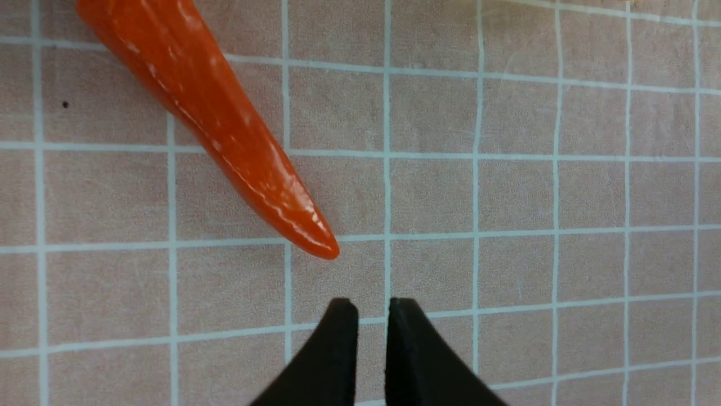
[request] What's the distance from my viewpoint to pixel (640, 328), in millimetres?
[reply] Estimated at 295 mm.
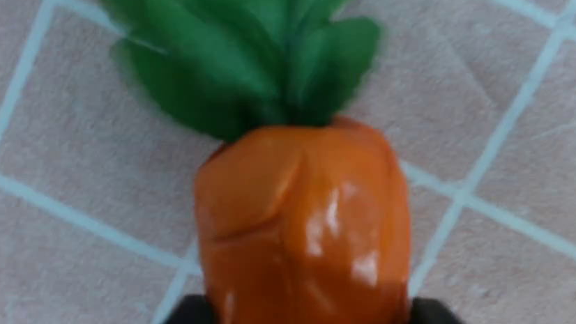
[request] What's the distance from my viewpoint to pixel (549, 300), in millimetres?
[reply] Estimated at 142 mm.
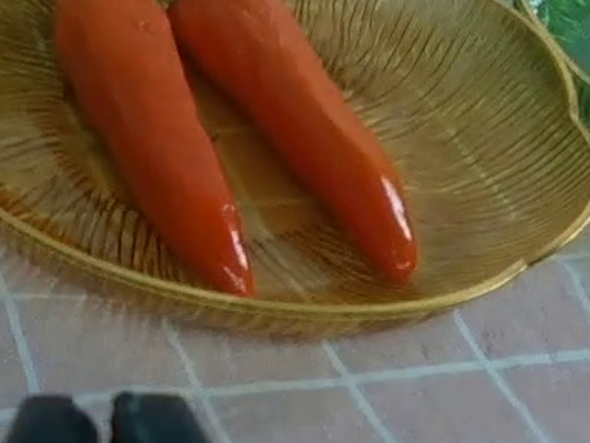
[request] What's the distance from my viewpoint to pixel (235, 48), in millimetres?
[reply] Estimated at 485 mm.
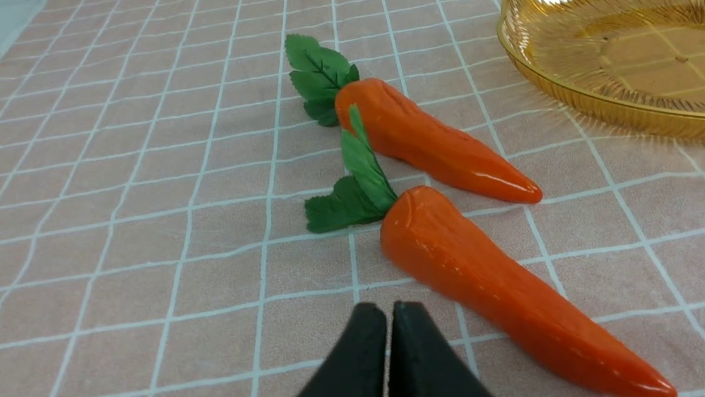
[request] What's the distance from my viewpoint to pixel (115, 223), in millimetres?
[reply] Estimated at 351 mm.
